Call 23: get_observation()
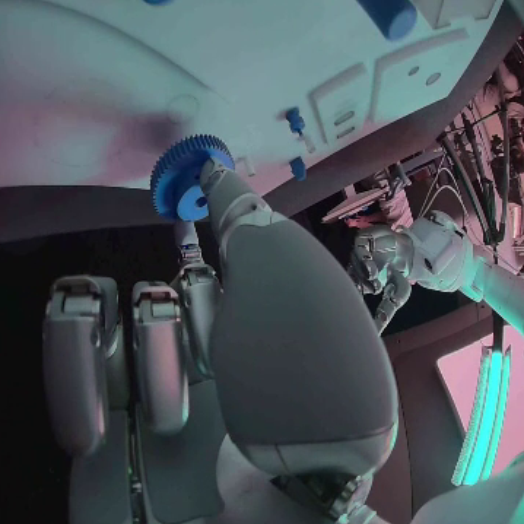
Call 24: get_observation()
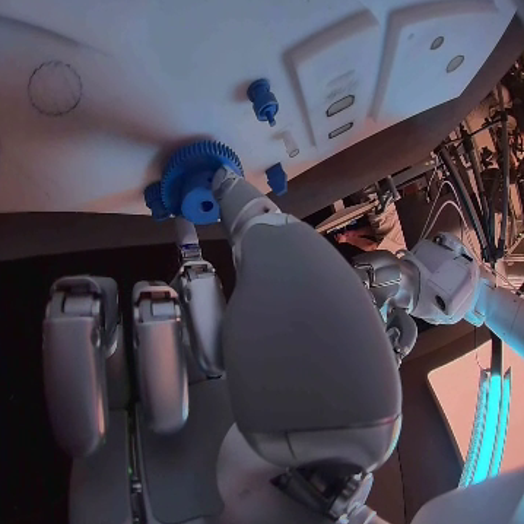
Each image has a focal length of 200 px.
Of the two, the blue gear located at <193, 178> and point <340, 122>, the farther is point <340, 122>.
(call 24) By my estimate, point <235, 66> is 7.6 centimetres from the camera.
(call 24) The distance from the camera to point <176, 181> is 11.9 centimetres.
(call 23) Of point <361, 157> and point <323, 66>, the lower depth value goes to point <323, 66>.
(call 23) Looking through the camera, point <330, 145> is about 23.9 centimetres away.
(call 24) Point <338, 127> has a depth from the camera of 15.3 centimetres.
